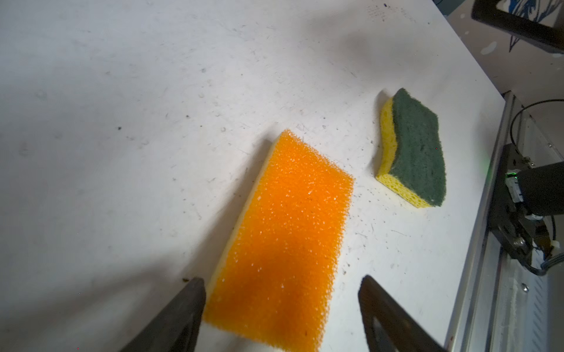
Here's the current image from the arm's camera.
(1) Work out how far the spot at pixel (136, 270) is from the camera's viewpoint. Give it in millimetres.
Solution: 105
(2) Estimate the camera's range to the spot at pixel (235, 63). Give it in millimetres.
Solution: 169
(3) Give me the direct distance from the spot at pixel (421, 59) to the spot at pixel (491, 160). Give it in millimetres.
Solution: 189
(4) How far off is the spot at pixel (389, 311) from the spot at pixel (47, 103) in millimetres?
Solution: 191
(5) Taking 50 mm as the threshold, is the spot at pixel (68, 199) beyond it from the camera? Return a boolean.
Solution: true
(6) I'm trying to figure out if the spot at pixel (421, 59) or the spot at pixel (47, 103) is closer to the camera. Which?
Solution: spot at pixel (47, 103)
